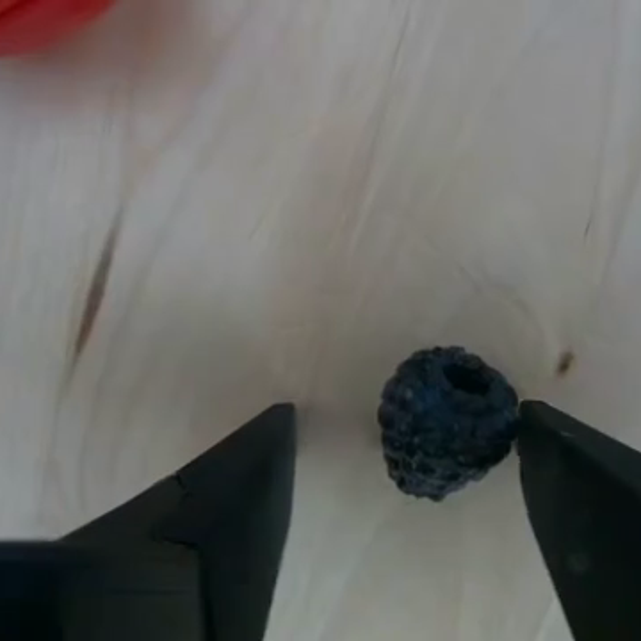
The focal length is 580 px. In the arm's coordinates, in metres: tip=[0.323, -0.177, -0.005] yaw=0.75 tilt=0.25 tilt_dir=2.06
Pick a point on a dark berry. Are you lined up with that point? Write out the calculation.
Dark berry: pixel (446, 419)
Where the gripper would land: (391, 427)
Offset right in the image ≈ 0.007 m
Offset up in the image ≈ 0.004 m
Image right, in the arm's axes = (cos(yaw), sin(yaw)) = (cos(0.75), sin(0.75)) = (0.732, 0.682)
Image up, in the arm's axes = (-sin(yaw), cos(yaw)) = (-0.682, 0.732)
Move = offset right * image right + offset up * image up = 0.007 * (0.732, 0.682) + 0.004 * (-0.682, 0.732) = (0.002, 0.008) m
New position = tip + move = (0.323, -0.177) + (0.002, 0.008) = (0.325, -0.169) m
Length of the move = sqrt(0.002^2 + 0.008^2) = 0.008 m
Lined up (within 0.02 m)? 0.008 < 0.02, so yes
